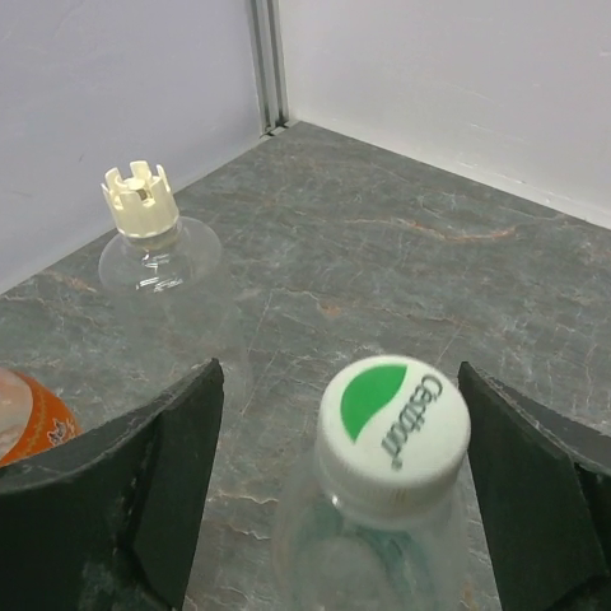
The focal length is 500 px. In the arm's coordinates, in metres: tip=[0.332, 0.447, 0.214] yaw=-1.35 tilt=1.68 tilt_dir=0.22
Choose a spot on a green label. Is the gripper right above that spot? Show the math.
Green label: at (377, 385)
Where the gripper would land: (345, 593)
Offset right in the image ≈ 0.009 m
Offset up in the image ≈ -0.018 m, ignoring height (the point only appears above the landing spot because of the viewpoint)
Image right, in the arm's axes = (cos(yaw), sin(yaw)) = (cos(-1.35), sin(-1.35)) = (0.219, -0.976)
Image up, in the arm's axes = (-sin(yaw), cos(yaw)) = (0.976, 0.219)
Move = offset right · image right + offset up · image up = 0.009 · (0.219, -0.976) + (-0.018) · (0.976, 0.219) = (-0.016, -0.013) m
Goal = tip + move = (0.332, 0.447) + (-0.016, -0.013) = (0.316, 0.434) m
Distance to move = √((-0.016)² + (-0.013)²) = 0.021 m
Lined up (within 0.02 m)? 0.021 ≥ 0.02, so no
